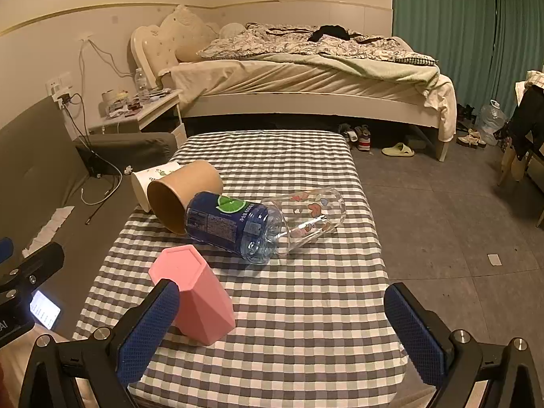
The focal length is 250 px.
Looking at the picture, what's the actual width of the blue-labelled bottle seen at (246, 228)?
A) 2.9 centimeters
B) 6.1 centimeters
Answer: B
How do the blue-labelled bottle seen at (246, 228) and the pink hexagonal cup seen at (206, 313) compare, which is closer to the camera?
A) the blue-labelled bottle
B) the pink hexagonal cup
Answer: B
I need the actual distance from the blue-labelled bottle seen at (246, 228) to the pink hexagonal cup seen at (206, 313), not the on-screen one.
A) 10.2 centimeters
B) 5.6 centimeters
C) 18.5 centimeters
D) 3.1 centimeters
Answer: A
